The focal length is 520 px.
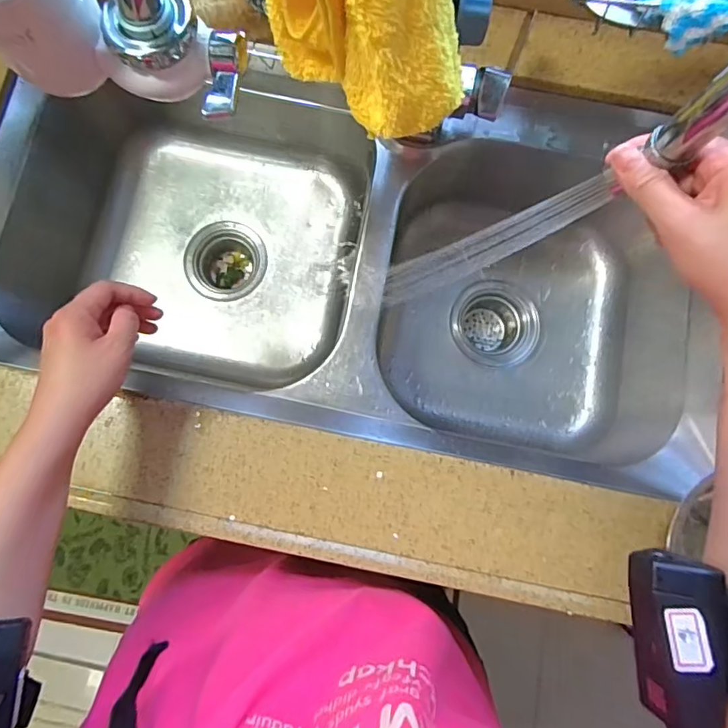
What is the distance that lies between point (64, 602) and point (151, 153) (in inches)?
38.44

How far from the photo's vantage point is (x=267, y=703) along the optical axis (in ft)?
0.960

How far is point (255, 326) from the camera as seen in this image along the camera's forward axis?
666 mm

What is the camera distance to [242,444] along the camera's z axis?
44.7 cm

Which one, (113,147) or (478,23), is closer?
(478,23)

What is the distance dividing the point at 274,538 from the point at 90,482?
0.160 metres

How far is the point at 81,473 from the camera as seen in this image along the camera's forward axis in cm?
43.5

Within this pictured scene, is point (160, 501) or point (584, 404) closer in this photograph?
point (160, 501)

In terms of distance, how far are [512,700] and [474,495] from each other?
973 mm

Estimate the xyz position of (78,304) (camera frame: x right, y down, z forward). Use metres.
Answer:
(-0.201, -0.043, 0.353)

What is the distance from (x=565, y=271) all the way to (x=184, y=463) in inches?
19.98

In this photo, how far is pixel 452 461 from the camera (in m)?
0.455

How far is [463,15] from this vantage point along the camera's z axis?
1.143ft

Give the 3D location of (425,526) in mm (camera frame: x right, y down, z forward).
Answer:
(50, 132, 449)

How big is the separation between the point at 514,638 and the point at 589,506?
0.900 meters

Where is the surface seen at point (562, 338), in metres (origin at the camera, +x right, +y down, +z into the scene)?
(0.247, -0.034, 0.663)

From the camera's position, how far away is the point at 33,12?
0.219m

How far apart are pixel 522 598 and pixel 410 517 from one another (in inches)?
4.21

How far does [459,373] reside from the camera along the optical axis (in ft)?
2.123

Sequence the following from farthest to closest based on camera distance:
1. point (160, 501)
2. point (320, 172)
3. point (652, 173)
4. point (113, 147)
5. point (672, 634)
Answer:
1. point (320, 172)
2. point (113, 147)
3. point (160, 501)
4. point (652, 173)
5. point (672, 634)

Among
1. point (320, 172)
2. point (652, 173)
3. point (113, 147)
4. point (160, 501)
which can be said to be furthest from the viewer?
point (320, 172)

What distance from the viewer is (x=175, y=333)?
64.4cm

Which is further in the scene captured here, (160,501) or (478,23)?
(160,501)
